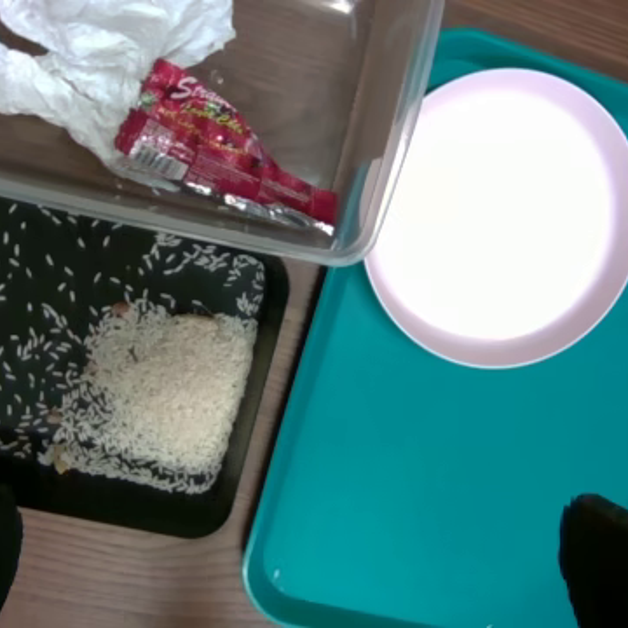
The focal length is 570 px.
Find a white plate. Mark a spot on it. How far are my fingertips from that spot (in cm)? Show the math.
Where the fingertips would meet: at (287, 516), depth ≈ 9.5 cm
White plate: at (503, 259), depth ≈ 37.6 cm
Forward = object depth − fingertip depth = 37.6 − 9.5 = 28.1 cm
Right of the fingertips ≈ 14.0 cm
Down from the fingertips ≈ -7.2 cm
Total distance = √(forward² + right² + down²) = √(28.1² + 14.0² + (-7.2)²) = 32.2 cm
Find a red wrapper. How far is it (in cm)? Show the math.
Location: (189, 140)
Edge pixels: (139, 107), (335, 206)
Span in pixels = √((335 − 139)² + (206 − 107)²) = 220 px
Real span ≈ 12.3 cm
Depth = focal length × real span / span in pixels = 570 × 12.3 / 220 = 31.9 cm
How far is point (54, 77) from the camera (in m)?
0.302
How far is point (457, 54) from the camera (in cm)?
35.1
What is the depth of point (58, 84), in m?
0.304
